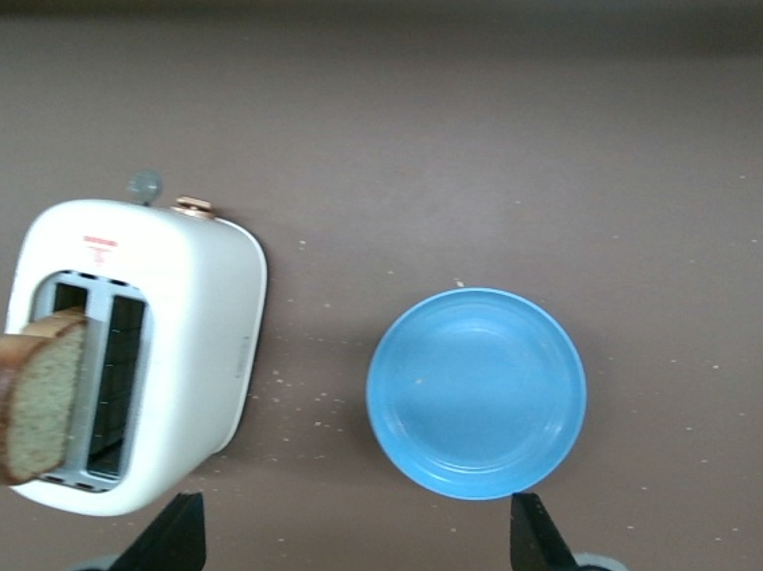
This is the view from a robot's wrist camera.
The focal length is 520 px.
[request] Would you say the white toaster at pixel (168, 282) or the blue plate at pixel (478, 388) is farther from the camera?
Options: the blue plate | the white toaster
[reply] the blue plate
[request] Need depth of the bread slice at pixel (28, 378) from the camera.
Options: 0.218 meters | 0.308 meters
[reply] 0.308 meters
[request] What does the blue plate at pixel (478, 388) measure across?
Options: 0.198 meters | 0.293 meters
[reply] 0.198 meters
